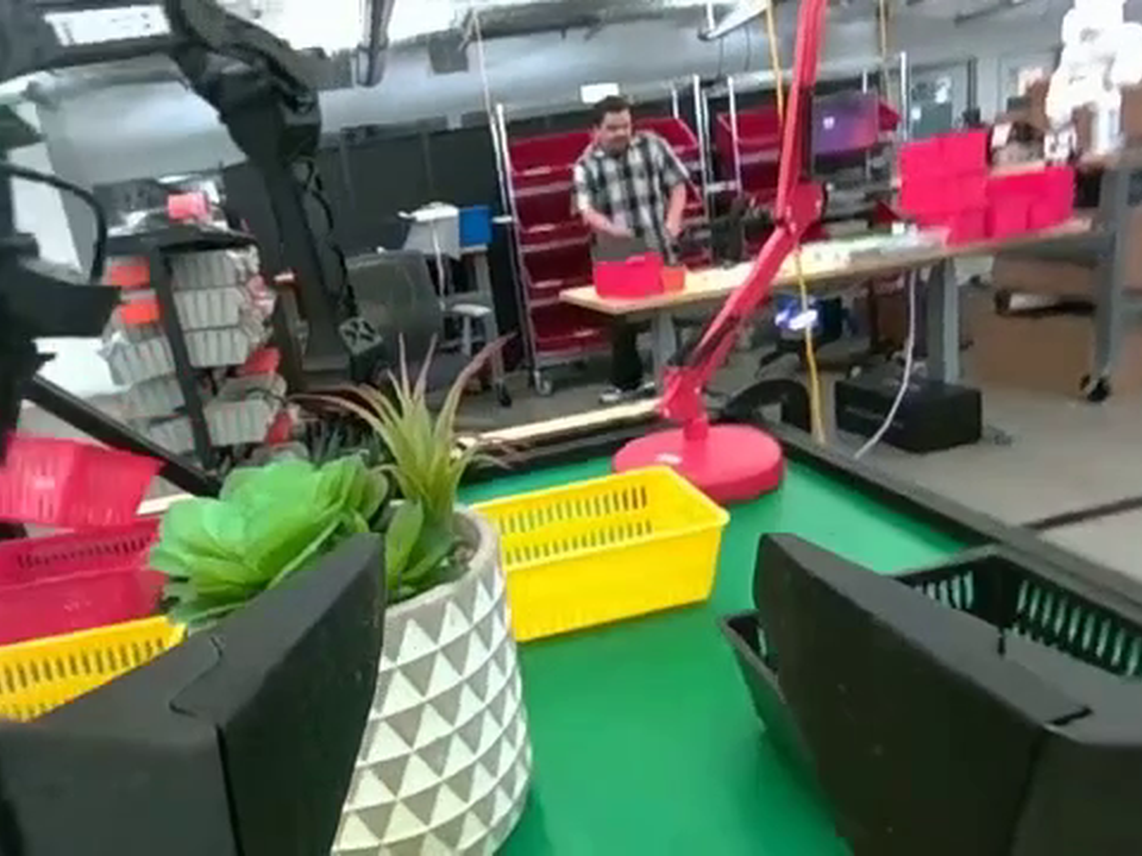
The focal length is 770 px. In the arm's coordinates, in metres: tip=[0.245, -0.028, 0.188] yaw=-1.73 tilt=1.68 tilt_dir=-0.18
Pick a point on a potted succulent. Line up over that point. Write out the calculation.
Potted succulent: at (441, 769)
Where the gripper would land: below the picture
Offset right in the picture ~ -0.056 m
Offset up in the picture ~ 0.150 m
Picture right, in the arm's axes = (cos(yaw), sin(yaw)) = (cos(-1.73), sin(-1.73)) = (-0.159, -0.987)
Picture up, in the arm's axes = (-sin(yaw), cos(yaw)) = (0.987, -0.159)
Move = offset right * picture right + offset up * picture up = -0.056 * (-0.159, -0.987) + 0.150 * (0.987, -0.159) = (0.157, 0.031) m
Goal = tip + move = (0.245, -0.028) + (0.157, 0.031) = (0.402, 0.003) m
Distance to move = sqrt(0.157**2 + 0.031**2) = 0.160 m
Lined up before the move (within 0.02 m)? 0.160 >= 0.02, so no
